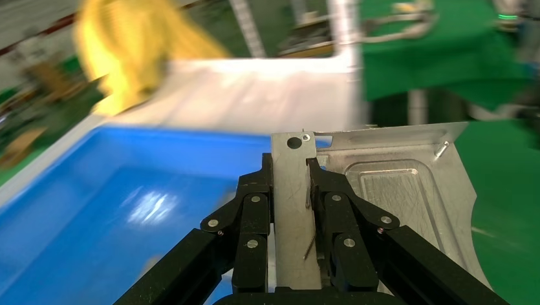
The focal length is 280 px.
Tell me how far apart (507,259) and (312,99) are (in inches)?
16.30

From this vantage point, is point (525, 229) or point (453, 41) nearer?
point (525, 229)

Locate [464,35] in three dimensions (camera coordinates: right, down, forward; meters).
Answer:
(0.752, -0.453, 1.087)

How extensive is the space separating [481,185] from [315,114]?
1.257 feet

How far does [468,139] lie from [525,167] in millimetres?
125

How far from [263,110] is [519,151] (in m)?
0.553

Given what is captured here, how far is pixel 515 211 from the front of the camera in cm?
50.4

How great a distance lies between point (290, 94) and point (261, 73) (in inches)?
4.14

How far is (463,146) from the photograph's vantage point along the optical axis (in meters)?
0.649

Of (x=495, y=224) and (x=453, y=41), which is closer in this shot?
(x=495, y=224)

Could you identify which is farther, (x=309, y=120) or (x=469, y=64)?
(x=469, y=64)

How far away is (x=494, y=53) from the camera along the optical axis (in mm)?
1090

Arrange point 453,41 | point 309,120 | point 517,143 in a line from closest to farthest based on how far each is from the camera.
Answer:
point 309,120 → point 517,143 → point 453,41

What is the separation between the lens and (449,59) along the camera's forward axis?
3.802 ft

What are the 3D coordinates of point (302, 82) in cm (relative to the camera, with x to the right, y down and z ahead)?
(6.2, -13.6, 54.6)

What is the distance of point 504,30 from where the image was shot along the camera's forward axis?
106.4cm

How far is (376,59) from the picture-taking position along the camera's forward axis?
1240 millimetres

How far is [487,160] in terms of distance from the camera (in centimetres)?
60.0

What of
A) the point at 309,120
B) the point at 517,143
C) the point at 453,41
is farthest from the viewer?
the point at 453,41

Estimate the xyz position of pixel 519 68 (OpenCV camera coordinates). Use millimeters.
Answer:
(953, -320, 1070)

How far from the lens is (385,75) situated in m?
1.285

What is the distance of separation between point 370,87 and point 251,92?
969 mm

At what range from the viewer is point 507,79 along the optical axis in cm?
111.4
